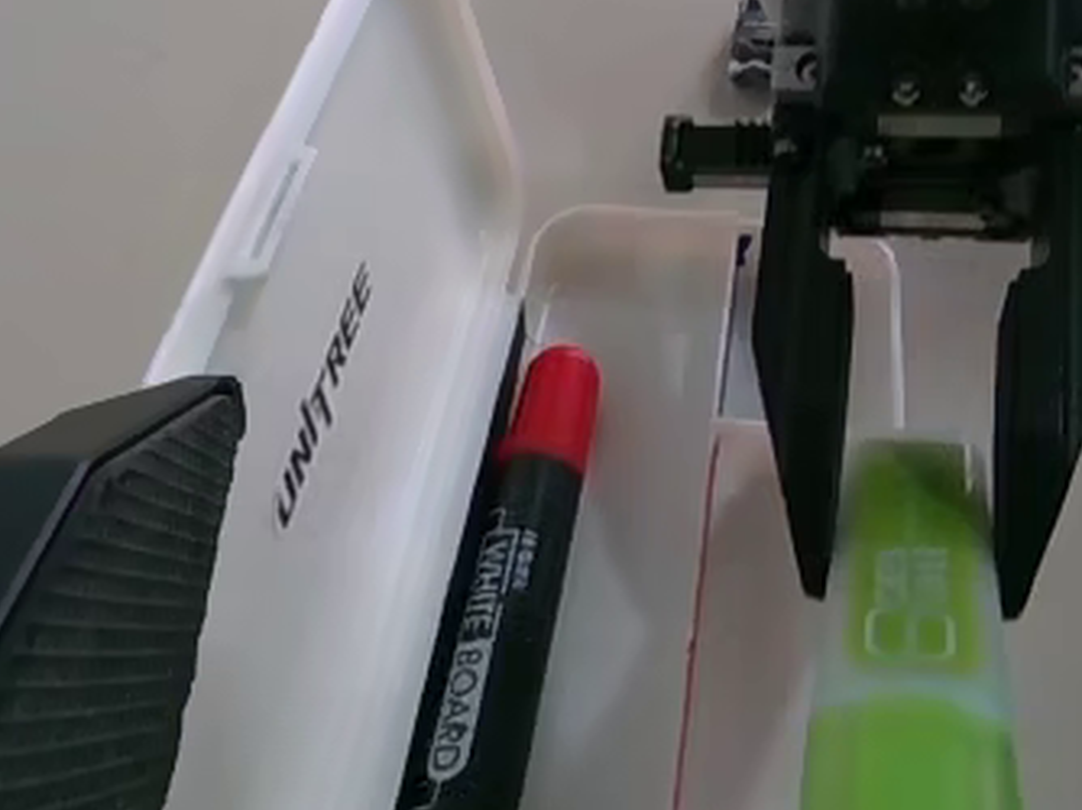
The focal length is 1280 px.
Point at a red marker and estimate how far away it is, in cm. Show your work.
Location: (484, 688)
Edges: (442, 638), (550, 660)
Apparent size = √((550 − 442)² + (660 − 638)²) = 110 px
Actual size ≈ 1.9 cm
Distance = focal length × actual size ÷ apparent size = 1280 × 1.9 ÷ 110 = 22.1 cm
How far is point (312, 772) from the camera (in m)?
0.194
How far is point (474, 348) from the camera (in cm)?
25.1
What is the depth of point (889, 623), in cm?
17.5
